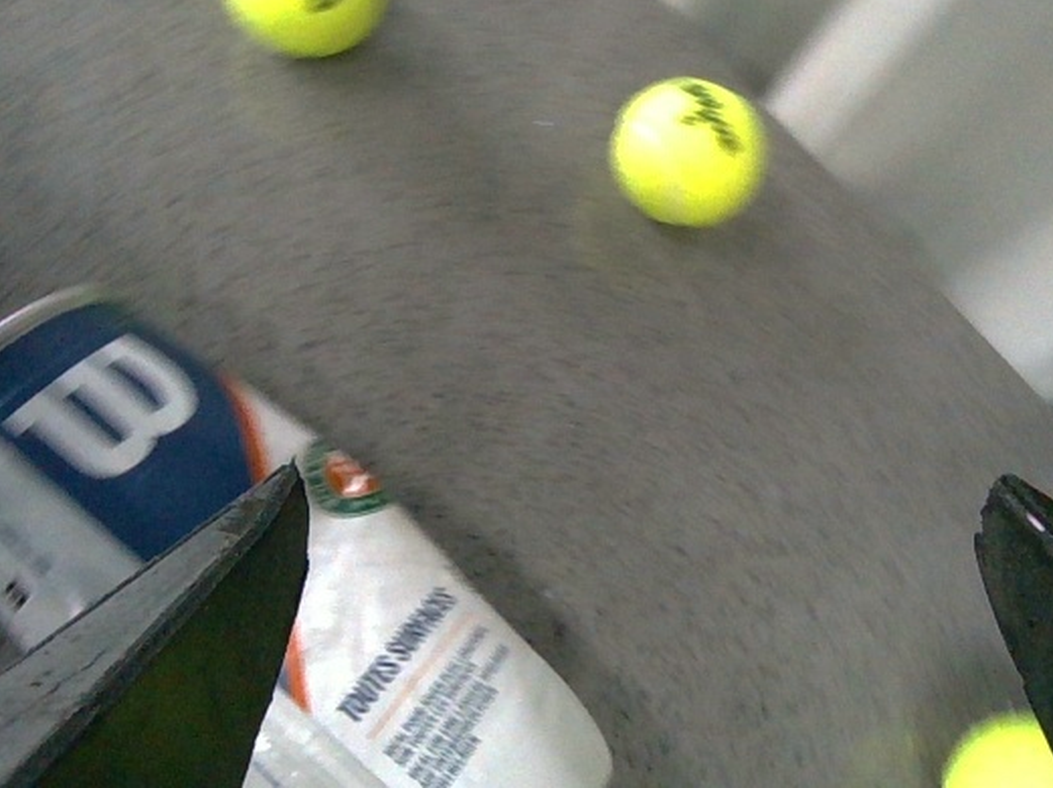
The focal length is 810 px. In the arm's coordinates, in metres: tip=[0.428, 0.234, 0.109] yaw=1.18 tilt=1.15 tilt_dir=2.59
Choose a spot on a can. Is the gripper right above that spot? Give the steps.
Can: at (81, 443)
Going straight down, the gripper lands at: (412, 683)
Gap right in the picture ≈ -0.095 m
Gap up in the picture ≈ 0.050 m
Picture right, in the arm's axes = (cos(yaw), sin(yaw)) = (cos(1.18), sin(1.18)) = (0.381, 0.925)
Picture up, in the arm's axes = (-sin(yaw), cos(yaw)) = (-0.925, 0.381)
Move = gap right × picture right + gap up × picture up = -0.095 × (0.381, 0.925) + 0.050 × (-0.925, 0.381) = (-0.082, -0.069) m
Goal = tip + move = (0.428, 0.234) + (-0.082, -0.069) = (0.346, 0.165) m
Distance to move = √((-0.082)² + (-0.069)²) = 0.107 m
Lined up (within 0.02 m)? 0.107 ≥ 0.02, so no
